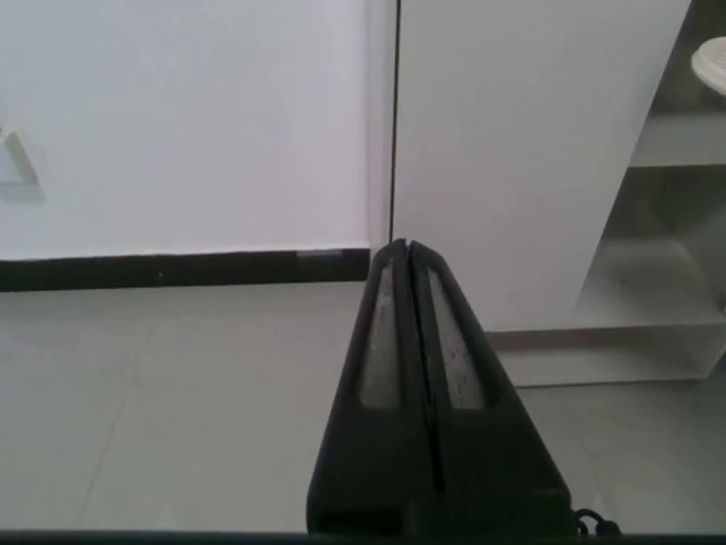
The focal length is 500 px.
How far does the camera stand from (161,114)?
2.644 ft

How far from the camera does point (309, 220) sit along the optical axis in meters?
0.94

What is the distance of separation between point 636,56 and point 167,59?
0.65 metres

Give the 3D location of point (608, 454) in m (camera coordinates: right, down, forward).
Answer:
(0.387, 0.287, 0.761)

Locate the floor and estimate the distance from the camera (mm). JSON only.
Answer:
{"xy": [112, 409], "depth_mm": 808}

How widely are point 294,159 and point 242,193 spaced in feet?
0.38

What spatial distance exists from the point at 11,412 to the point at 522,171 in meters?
0.88

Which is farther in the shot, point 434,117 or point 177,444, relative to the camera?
point 177,444

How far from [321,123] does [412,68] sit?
362mm

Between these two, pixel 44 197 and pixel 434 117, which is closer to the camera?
pixel 434 117

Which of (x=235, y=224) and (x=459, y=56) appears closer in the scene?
(x=459, y=56)

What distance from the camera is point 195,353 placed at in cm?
88.8

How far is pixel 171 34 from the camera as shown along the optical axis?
737mm

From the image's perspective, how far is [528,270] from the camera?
2.195ft

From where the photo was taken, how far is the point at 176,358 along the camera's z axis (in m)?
0.88

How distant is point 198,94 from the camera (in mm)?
791

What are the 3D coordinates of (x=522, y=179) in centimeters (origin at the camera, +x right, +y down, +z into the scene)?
(18.8, -11.0, 58.0)

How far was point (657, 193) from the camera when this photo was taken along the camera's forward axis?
0.92m
